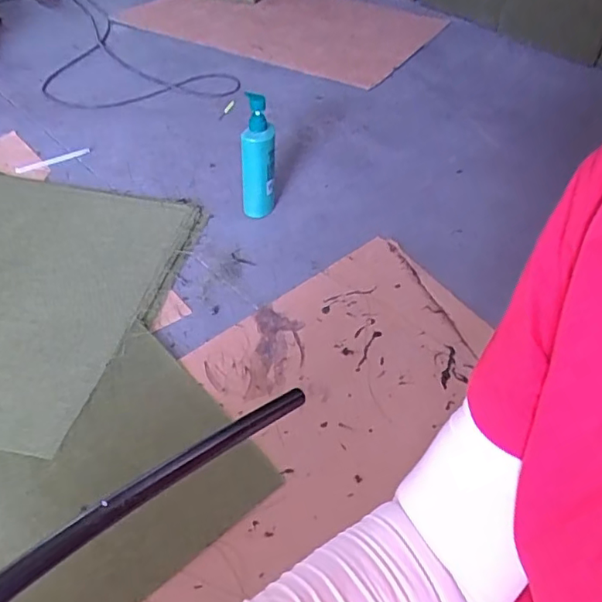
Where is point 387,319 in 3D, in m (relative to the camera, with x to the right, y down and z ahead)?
(0.163, 0.034, 1.074)

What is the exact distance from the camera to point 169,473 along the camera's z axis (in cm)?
25.9

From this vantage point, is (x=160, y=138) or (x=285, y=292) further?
(x=160, y=138)

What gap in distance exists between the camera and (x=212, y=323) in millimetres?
1034

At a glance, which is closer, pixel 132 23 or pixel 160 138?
pixel 160 138

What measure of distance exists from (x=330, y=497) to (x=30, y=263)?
693 mm

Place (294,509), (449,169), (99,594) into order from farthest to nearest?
1. (449,169)
2. (294,509)
3. (99,594)

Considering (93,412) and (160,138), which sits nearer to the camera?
(93,412)

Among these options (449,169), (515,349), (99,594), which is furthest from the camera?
(449,169)

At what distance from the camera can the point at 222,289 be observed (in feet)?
3.612

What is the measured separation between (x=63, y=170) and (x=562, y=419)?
1352 millimetres

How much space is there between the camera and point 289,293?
1.087 metres

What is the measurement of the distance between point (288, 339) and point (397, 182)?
60.5 centimetres

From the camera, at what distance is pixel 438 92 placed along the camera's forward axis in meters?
1.844

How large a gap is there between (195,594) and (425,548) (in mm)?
476

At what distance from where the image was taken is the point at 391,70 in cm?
196.2

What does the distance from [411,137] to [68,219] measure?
3.116ft

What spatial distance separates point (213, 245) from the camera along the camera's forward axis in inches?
46.95

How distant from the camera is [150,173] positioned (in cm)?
136.1

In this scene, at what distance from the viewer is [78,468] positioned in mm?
806

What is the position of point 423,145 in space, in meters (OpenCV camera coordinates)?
(0.340, -0.432, 1.580)

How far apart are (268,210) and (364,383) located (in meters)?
0.514

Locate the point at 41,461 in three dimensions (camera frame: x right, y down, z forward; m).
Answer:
(-0.367, 0.227, 0.805)
